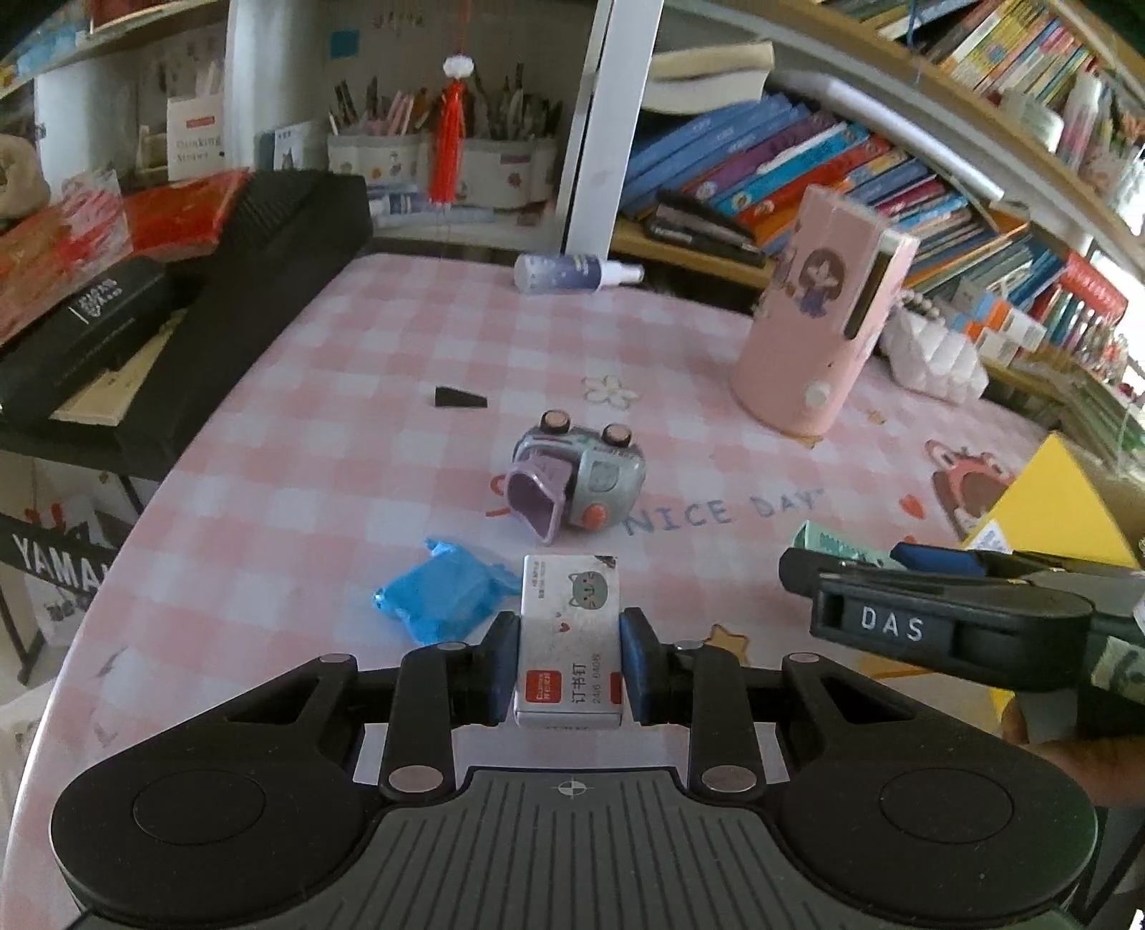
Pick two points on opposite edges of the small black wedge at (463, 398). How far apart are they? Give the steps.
True size: about 3.1 cm
Opposite edges: (433, 396), (486, 400)
Size in the image = sqrt((486 - 433)^2 + (400 - 396)^2) = 53 px
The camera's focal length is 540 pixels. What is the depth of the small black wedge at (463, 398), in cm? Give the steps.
Distance = focal length * true size / size in the image = 540 * 3.1 / 53 = 31.6 cm
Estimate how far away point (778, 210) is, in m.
0.485
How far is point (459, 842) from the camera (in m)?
0.049
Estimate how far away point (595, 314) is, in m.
0.422
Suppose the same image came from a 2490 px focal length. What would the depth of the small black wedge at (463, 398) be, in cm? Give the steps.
Distance = focal length * true size / size in the image = 2490 * 3.1 / 53 = 145.6 cm
